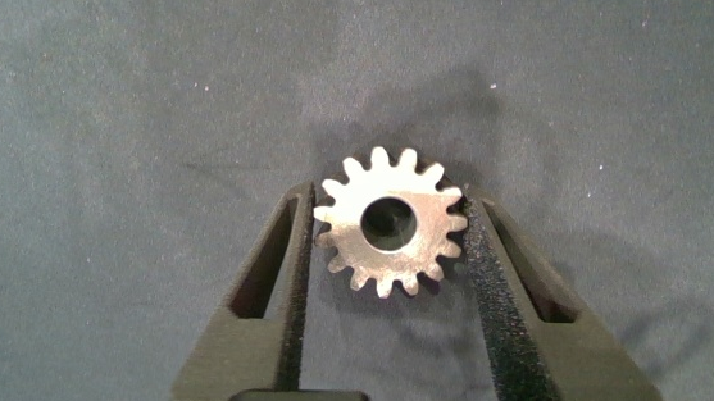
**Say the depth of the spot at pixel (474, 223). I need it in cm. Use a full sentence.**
The camera is separated from the spot at pixel (474, 223) by 11.2 centimeters.

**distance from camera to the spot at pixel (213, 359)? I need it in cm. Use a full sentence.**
The z-distance from the camera to the spot at pixel (213, 359) is 6.7 centimeters.

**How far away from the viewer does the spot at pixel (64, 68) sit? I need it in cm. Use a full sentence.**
The depth of the spot at pixel (64, 68) is 13.2 centimeters.

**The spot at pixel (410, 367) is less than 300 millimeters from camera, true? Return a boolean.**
true

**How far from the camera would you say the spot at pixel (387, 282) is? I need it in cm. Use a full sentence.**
In this image, the depth of the spot at pixel (387, 282) is roughly 12.0 centimeters.

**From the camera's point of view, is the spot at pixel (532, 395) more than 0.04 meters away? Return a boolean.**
true

